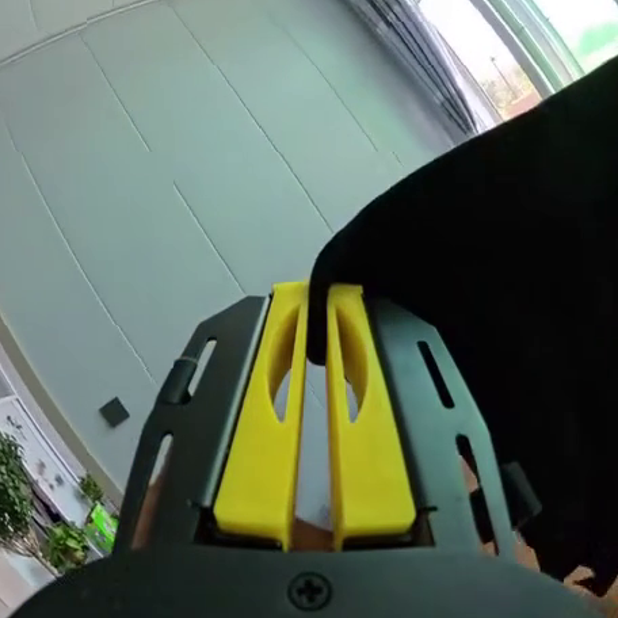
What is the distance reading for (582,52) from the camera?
172.6 cm

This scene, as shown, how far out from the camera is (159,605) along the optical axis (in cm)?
4.4

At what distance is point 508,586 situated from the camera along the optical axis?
0.046 m

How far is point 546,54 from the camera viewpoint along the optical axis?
6.308 ft

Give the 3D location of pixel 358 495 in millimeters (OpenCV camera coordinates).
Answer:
(9, 35, 67)

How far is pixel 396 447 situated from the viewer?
74 millimetres

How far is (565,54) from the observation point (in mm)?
1834

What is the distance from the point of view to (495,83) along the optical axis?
7.807ft

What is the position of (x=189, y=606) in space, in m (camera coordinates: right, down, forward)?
(-0.017, 0.043, 0.045)

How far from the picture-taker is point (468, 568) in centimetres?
4.9

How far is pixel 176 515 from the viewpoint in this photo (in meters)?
0.061

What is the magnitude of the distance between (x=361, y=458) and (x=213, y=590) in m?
0.037

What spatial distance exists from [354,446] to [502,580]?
3.8 centimetres

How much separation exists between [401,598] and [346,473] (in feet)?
0.088

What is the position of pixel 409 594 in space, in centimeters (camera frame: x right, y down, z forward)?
(1.5, 4.2, 4.6)
